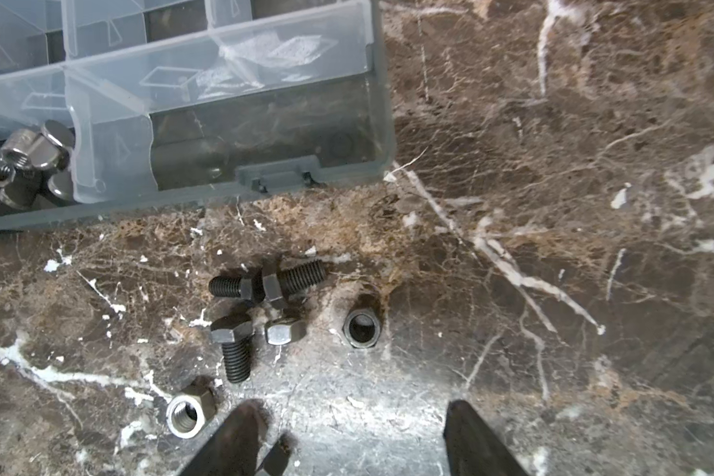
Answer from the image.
if the hand moves 1 in straight ahead, does it still fall short of the black nut near (362, 329)
Yes or no?
=> yes
hand lined up w/ the black nut near (362, 329) to within 1.2 in? Yes or no?
=> no
